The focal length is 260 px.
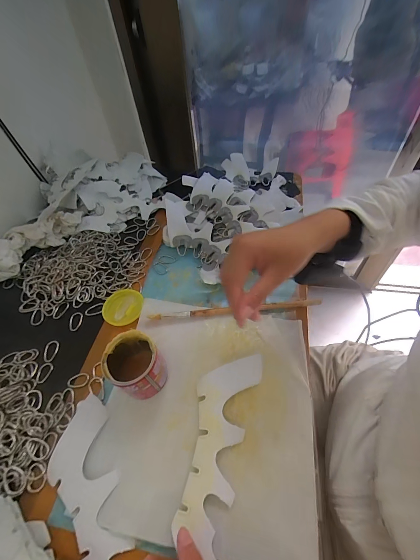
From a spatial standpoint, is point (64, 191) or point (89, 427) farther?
point (64, 191)

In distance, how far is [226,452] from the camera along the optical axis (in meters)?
0.296

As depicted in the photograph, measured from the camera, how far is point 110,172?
0.594 metres

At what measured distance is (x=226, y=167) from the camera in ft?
2.007

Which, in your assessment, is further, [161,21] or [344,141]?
[344,141]

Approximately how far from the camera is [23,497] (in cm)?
28.9

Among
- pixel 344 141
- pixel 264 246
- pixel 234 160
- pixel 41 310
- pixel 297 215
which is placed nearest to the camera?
pixel 264 246

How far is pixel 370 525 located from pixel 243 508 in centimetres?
15.2

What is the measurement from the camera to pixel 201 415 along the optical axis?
1.043 feet

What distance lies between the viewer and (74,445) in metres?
0.311

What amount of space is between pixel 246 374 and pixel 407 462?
6.83 inches

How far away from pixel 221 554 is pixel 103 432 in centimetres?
17.7

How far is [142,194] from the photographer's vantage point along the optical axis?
0.609 metres

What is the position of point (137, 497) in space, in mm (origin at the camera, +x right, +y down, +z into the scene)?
(-76, 231, 276)

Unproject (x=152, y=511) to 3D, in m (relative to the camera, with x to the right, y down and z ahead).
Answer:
(-0.059, 0.238, 0.267)

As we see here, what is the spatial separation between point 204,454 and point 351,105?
127.9cm

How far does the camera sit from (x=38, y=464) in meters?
0.307

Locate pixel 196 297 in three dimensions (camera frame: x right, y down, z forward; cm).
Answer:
(-2.3, 2.8, 42.5)

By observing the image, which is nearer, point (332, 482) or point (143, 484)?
point (143, 484)

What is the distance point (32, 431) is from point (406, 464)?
0.411m

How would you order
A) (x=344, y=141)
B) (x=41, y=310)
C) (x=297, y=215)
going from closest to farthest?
(x=41, y=310), (x=297, y=215), (x=344, y=141)

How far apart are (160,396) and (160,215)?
38.5cm

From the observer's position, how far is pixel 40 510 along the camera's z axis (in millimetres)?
282
